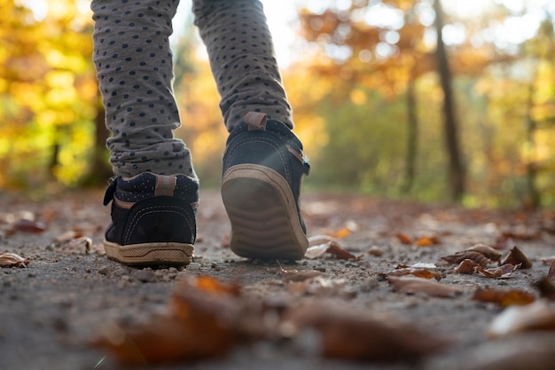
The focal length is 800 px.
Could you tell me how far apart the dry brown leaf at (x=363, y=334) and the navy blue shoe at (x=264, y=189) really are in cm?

24.8 centimetres

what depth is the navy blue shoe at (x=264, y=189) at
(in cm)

66.4 centimetres

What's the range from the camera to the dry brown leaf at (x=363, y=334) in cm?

43.5 centimetres

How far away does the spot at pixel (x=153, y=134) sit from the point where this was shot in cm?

65.2 centimetres

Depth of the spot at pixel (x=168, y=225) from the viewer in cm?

65.6 centimetres

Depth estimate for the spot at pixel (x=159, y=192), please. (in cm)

65.1 centimetres

